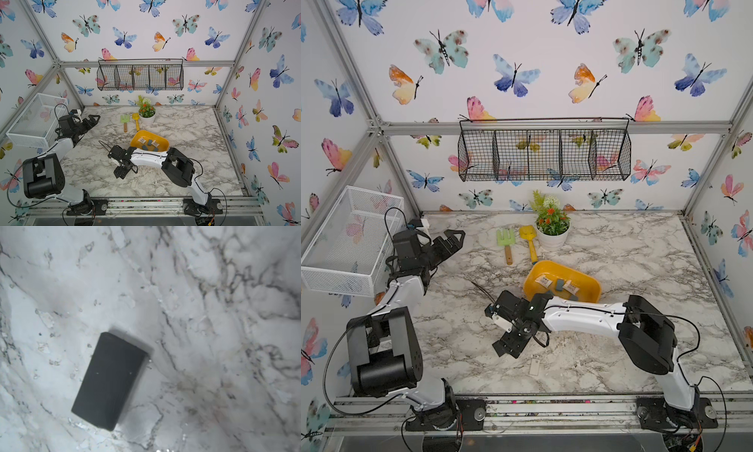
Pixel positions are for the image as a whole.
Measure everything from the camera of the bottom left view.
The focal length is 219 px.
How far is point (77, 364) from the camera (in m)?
0.123
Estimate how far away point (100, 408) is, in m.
0.114
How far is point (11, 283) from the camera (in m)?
0.122
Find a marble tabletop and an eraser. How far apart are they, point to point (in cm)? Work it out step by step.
Marble tabletop: at (283, 253), depth ≈ 10.2 cm
Eraser: at (110, 380), depth ≈ 11.2 cm
Gap in the image plane ≈ 10.1 cm
Depth gap = 11.2 − 10.2 = 1.0 cm
Straight-line distance = √(gap in the image plane² + depth gap²) = √(10.1² + 1.0²) = 10.1 cm
